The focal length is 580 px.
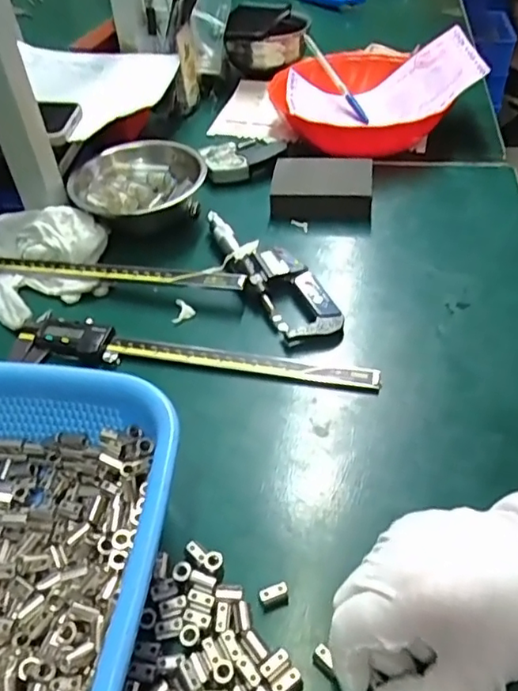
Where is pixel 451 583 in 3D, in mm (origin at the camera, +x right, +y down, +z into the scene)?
(80, 99, 242)

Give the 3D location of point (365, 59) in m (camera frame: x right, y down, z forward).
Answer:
(0.134, -0.359, 0.730)

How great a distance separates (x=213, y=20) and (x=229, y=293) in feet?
1.471

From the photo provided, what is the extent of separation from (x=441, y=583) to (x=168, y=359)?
0.262m

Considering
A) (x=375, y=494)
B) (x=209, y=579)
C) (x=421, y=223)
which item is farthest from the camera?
(x=421, y=223)

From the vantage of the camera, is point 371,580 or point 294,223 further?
point 294,223

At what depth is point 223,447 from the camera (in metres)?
0.374

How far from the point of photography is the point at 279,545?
12.97 inches

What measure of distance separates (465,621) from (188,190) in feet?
1.390

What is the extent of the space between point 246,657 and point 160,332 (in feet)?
0.866

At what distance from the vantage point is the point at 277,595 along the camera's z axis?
305mm

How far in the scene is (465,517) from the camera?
289mm

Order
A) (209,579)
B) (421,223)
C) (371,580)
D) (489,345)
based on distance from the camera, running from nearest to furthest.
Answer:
(371,580)
(209,579)
(489,345)
(421,223)

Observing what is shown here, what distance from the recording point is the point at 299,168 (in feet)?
1.883

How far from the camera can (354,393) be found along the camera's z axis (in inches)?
16.08

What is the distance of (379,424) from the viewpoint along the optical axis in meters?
0.388

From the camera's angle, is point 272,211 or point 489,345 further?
point 272,211

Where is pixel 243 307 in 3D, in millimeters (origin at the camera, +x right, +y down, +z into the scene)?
(-13, -32, 488)

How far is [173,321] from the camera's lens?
1.546 ft

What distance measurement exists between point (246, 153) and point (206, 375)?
0.998ft

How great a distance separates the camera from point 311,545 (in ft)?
1.084

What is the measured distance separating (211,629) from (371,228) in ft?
1.250

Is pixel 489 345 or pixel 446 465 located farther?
pixel 489 345
